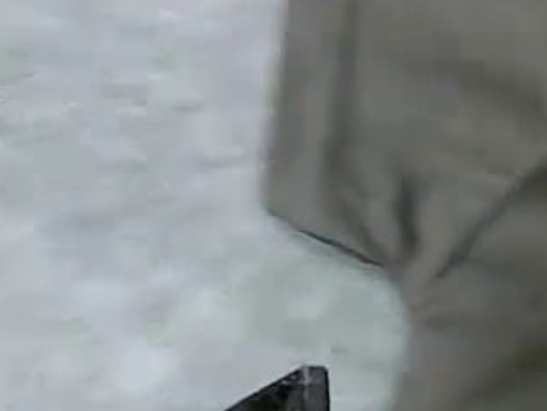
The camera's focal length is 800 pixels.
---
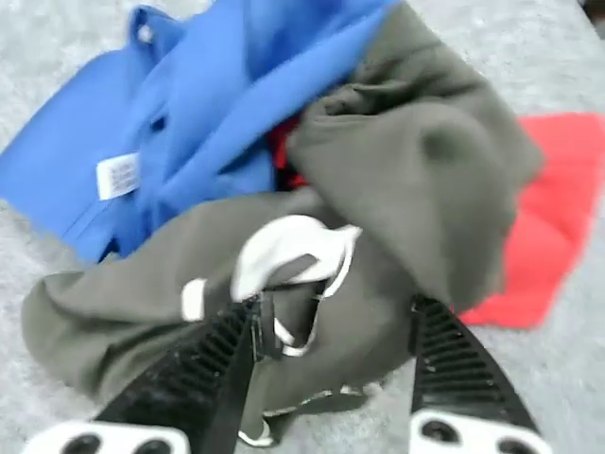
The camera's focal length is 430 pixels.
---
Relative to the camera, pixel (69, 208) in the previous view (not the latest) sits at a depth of 8.2 inches.
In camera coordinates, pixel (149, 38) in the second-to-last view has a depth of 8.3 inches.
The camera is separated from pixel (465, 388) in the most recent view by 3.4 inches.
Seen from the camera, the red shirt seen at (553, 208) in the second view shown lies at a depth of 8.7 inches.
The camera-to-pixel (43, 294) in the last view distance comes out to 7.1 inches.
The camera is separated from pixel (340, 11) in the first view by 8.1 inches.
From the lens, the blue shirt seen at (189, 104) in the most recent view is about 6.0 inches away.
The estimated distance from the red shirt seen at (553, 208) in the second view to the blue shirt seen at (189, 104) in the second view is 7.3 inches.
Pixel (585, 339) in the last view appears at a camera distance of 10.2 inches.
